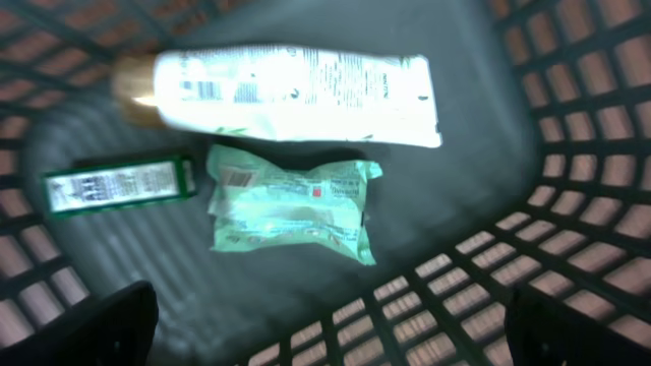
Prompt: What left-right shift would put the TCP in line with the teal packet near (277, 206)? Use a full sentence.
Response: To line the gripper up with the teal packet near (277, 206), it needs to move 3.3 cm left.

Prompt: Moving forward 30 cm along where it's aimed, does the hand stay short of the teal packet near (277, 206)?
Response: No.

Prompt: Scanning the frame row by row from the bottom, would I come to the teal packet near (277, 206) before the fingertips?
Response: No.

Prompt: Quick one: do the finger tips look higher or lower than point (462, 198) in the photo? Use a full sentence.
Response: In the photo, the finger tips appear lower than point (462, 198).

